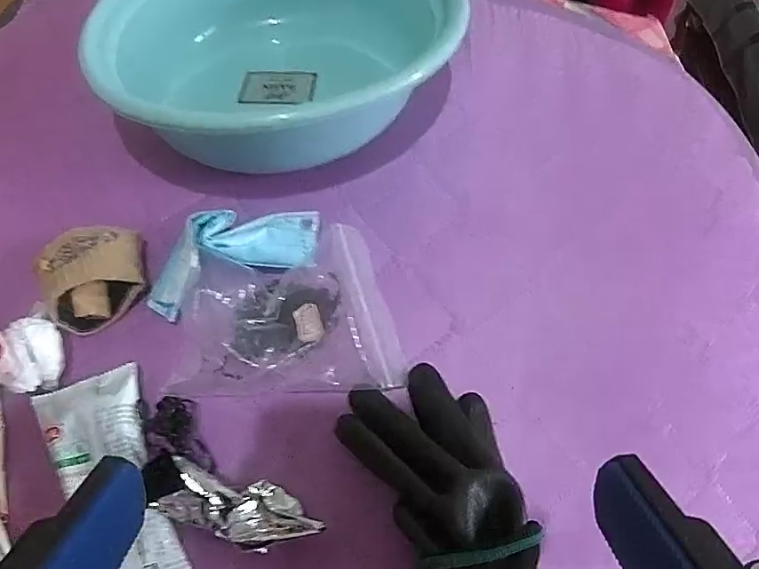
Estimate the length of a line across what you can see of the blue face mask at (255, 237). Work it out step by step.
Actual span ≈ 10.6 cm
Edge pixels: (156, 279), (315, 212)
Span in pixels = √((315 − 156)² + (279 − 212)²) = 173 px
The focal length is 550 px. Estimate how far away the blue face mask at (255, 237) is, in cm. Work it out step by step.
Depth = focal length × actual span / span in pixels = 550 × 10.6 / 173 = 33.7 cm
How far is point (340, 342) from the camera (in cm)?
29.7
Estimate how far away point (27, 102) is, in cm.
40.3
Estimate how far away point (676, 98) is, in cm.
41.2
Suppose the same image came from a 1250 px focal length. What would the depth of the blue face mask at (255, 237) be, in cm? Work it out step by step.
Depth = focal length × actual span / span in pixels = 1250 × 10.6 / 173 = 76.6 cm
